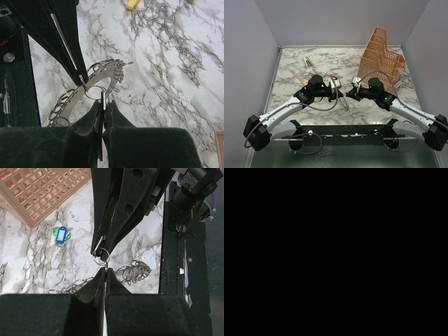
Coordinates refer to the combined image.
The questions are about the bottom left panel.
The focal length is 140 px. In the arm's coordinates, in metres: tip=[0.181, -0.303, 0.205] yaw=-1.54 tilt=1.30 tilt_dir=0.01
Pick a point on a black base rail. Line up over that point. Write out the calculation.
Black base rail: at (182, 255)
Going straight down, the gripper lands at: (105, 294)
Offset right in the image ≈ 0.207 m
Offset up in the image ≈ 0.104 m
Image right, in the arm's axes = (cos(yaw), sin(yaw)) = (cos(-1.54), sin(-1.54)) = (0.031, -1.000)
Image up, in the arm's axes = (-sin(yaw), cos(yaw)) = (1.000, 0.031)
Move = offset right * image right + offset up * image up = 0.207 * (0.031, -1.000) + 0.104 * (1.000, 0.031) = (0.110, -0.204) m
Goal = tip + move = (0.181, -0.303) + (0.110, -0.204) = (0.291, -0.507) m
Distance to move = sqrt(0.110^2 + (-0.204)^2) = 0.232 m
Lined up already (within 0.02 m)? 0.232 >= 0.02, so no
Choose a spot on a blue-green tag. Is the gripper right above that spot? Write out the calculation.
Blue-green tag: at (61, 235)
Going straight down, the gripper lands at: (105, 294)
Offset right in the image ≈ -0.118 m
Offset up in the image ≈ 0.149 m
Image right, in the arm's axes = (cos(yaw), sin(yaw)) = (cos(-1.54), sin(-1.54)) = (0.031, -1.000)
Image up, in the arm's axes = (-sin(yaw), cos(yaw)) = (1.000, 0.031)
Move = offset right * image right + offset up * image up = -0.118 * (0.031, -1.000) + 0.149 * (1.000, 0.031) = (0.145, 0.123) m
Goal = tip + move = (0.181, -0.303) + (0.145, 0.123) = (0.326, -0.180) m
Distance to move = sqrt(0.145^2 + 0.123^2) = 0.190 m
Lined up (within 0.02 m)? 0.190 >= 0.02, so no
